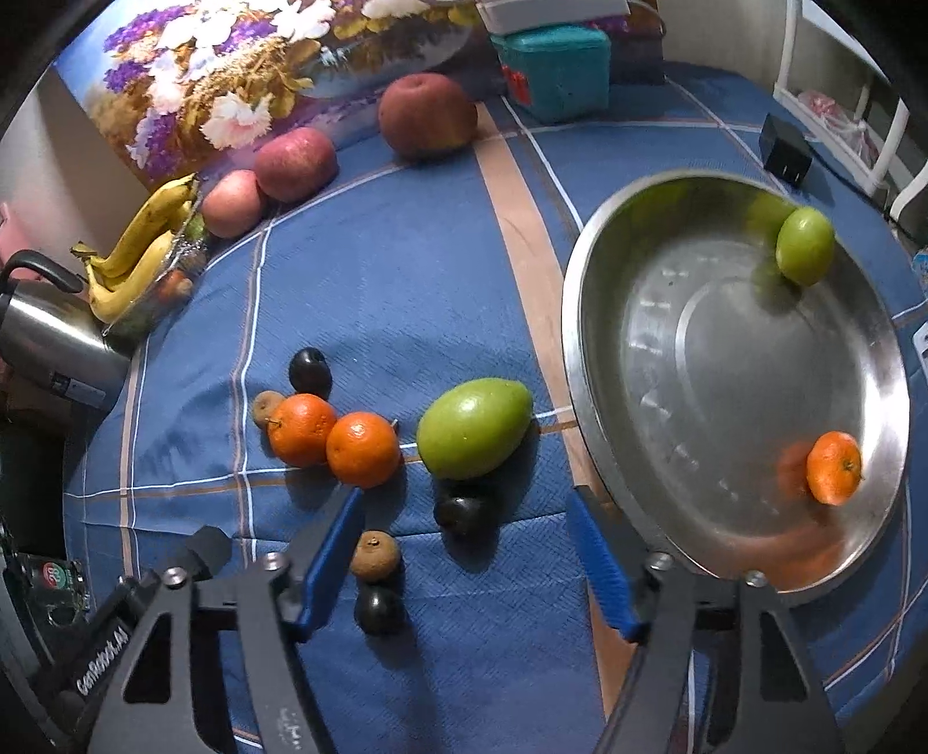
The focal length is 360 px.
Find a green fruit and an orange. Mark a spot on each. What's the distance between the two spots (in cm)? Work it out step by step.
Green fruit: pixel (478, 422), depth ≈ 14.2 cm
Orange: pixel (362, 449), depth ≈ 15.4 cm
Offset across the image ≈ 5.3 cm
Depth offset = 15.4 − 14.2 = 1.2 cm
Straight-line distance = √(offset across the image² + depth offset²) = √(5.3² + 1.2²) = 5.4 cm
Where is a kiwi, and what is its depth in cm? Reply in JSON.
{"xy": [375, 558], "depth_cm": 14.8}
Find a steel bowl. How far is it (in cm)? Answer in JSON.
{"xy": [707, 370], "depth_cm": 15.2}
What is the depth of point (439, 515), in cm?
15.2
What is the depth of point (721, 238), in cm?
16.3
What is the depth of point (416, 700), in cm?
13.8
